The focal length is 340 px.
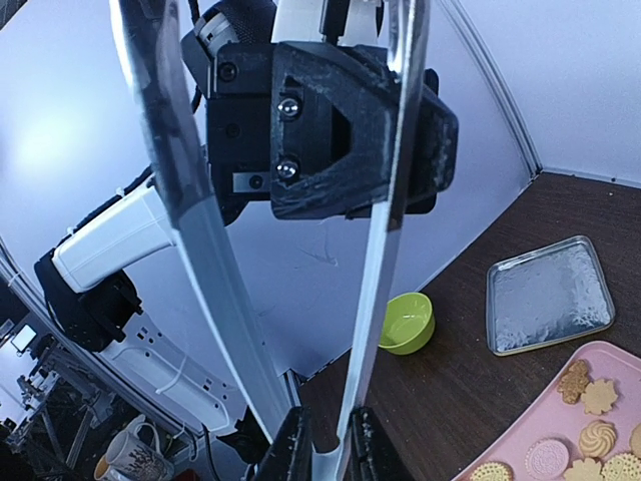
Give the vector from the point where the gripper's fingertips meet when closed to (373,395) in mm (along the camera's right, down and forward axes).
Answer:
(74, 195, 403)

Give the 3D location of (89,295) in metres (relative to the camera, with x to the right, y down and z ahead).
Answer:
(-0.253, 0.062, 0.301)

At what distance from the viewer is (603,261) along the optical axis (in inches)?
15.27

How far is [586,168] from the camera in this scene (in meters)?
0.552

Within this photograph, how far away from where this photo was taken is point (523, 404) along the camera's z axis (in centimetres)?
32.8

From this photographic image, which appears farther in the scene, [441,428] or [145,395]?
[145,395]

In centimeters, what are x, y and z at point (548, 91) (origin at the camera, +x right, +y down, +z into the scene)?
(43.3, -28.3, 52.1)

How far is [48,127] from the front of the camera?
434 mm

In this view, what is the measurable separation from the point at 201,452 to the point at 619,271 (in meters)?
0.829

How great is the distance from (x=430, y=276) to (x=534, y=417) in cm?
41.4

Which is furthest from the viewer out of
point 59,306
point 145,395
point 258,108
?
point 145,395

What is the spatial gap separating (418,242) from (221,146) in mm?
587

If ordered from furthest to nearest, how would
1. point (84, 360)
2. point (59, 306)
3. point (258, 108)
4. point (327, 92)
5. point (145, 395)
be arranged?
1. point (145, 395)
2. point (84, 360)
3. point (59, 306)
4. point (258, 108)
5. point (327, 92)

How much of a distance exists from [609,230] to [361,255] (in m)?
0.455

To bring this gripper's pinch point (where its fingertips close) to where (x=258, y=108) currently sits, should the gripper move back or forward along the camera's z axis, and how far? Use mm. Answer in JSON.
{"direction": "forward", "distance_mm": 33}

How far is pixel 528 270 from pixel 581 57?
1.232ft

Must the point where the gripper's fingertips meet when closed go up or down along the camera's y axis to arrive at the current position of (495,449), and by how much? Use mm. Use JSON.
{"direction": "down", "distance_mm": 186}

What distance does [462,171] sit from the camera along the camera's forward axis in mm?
662

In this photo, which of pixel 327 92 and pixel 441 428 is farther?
pixel 441 428

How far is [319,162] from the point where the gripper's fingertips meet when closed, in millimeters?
80

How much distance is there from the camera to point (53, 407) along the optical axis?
2.342m

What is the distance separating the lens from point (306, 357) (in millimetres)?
675

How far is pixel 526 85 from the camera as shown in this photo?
1.841 ft

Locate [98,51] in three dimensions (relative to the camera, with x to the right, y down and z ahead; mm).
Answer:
(-385, -316, 429)

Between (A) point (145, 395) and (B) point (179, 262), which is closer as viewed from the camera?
(B) point (179, 262)

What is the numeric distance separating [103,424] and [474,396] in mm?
1336

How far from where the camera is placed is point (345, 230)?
0.628 meters
